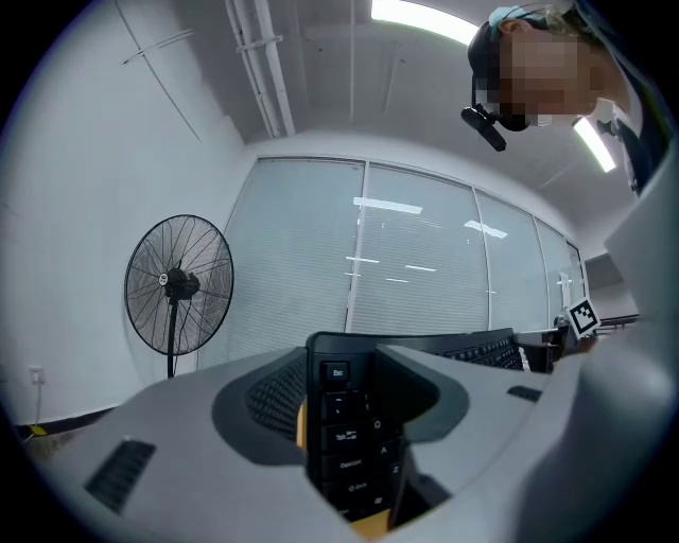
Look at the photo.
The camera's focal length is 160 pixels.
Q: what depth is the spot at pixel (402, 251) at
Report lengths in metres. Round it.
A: 1.06 m
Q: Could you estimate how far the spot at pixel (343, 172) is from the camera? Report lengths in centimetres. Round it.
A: 121 cm
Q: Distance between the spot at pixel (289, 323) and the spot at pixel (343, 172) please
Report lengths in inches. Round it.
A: 49 in
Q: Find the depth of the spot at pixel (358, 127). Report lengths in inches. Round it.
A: 52 in
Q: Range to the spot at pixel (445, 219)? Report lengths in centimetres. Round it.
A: 112 cm
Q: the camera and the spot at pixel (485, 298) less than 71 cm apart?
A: nope
